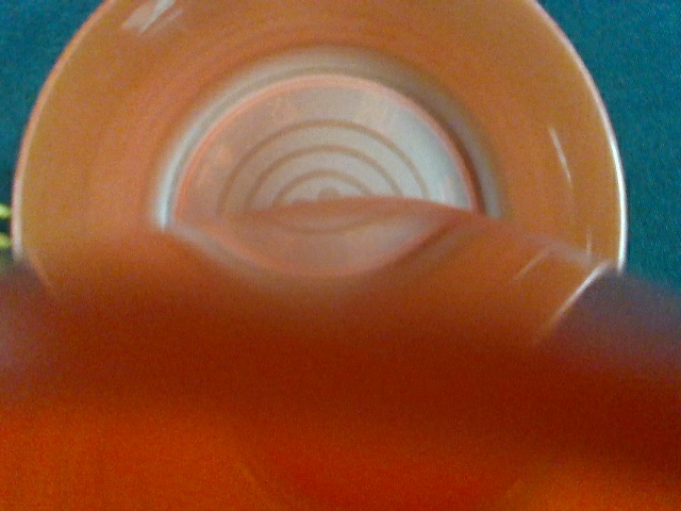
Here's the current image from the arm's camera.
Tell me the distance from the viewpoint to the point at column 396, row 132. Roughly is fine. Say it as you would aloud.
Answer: One hundred seventy-four millimetres.
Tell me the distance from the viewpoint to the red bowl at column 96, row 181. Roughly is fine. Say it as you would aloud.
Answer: One hundred fifty-four millimetres.
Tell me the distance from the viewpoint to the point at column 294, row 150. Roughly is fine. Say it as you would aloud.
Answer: One hundred seventy-four millimetres.
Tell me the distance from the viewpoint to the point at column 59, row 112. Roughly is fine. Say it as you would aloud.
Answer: One hundred thirty-six millimetres.
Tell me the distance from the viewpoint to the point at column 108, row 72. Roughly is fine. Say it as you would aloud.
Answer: One hundred forty-four millimetres.
